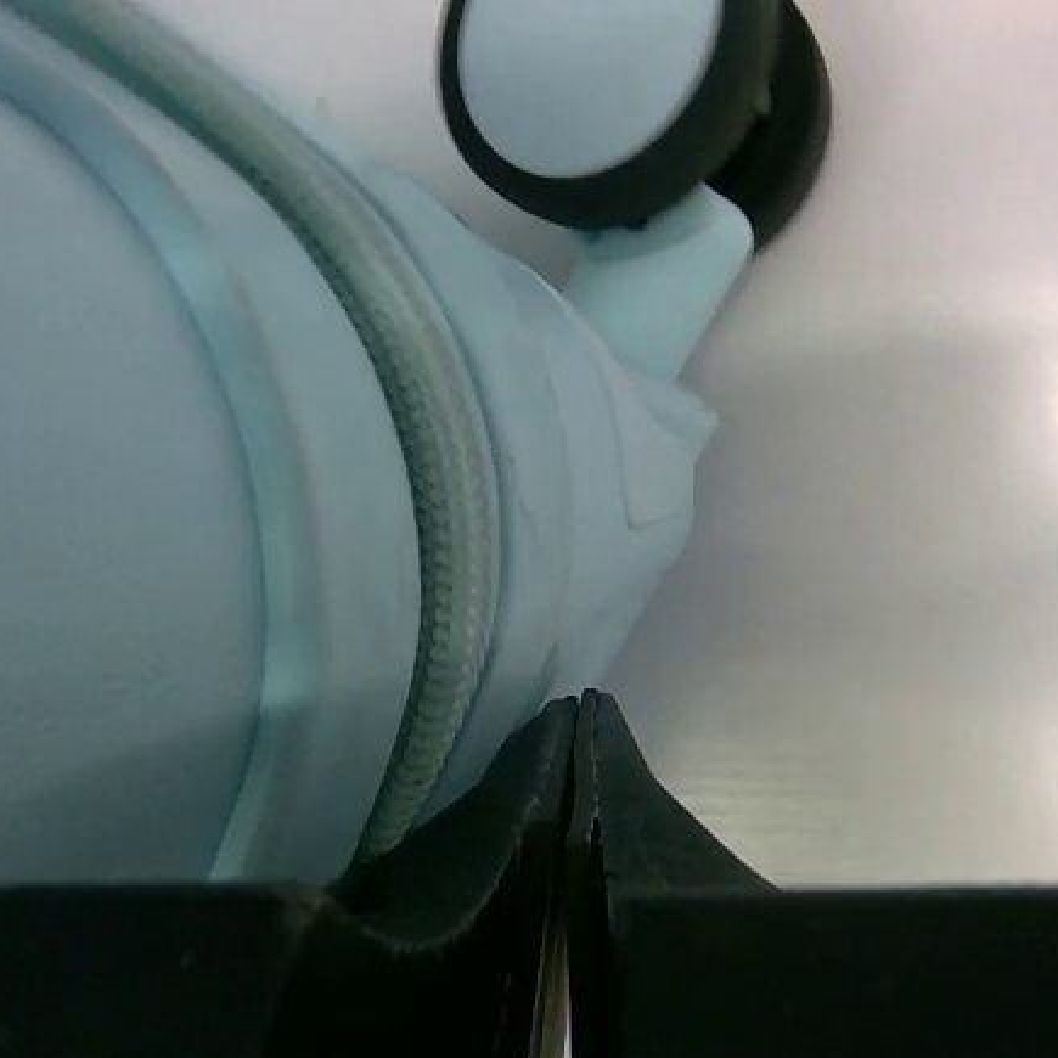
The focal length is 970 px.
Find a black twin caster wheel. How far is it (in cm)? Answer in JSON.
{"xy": [594, 110], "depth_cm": 15.8}
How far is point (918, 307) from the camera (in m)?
0.182
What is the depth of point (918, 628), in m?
0.191
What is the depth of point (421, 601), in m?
0.111
